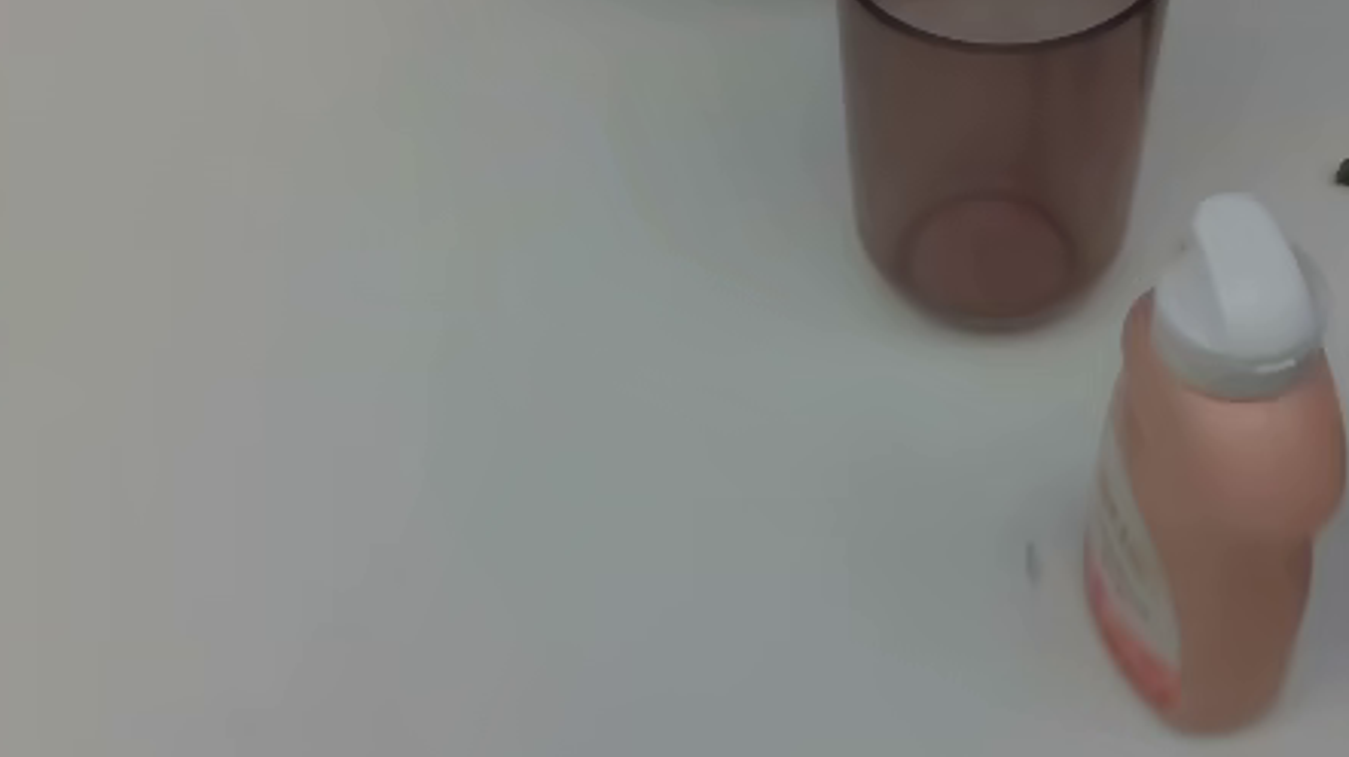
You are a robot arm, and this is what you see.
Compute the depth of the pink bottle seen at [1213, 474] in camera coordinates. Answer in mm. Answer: Its depth is about 255 mm.
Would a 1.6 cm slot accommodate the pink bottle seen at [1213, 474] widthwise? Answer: Nope
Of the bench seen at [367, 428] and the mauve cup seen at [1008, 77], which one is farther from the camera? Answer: It would be the bench.
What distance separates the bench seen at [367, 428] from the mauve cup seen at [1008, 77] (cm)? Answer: Approximately 13.9 cm.
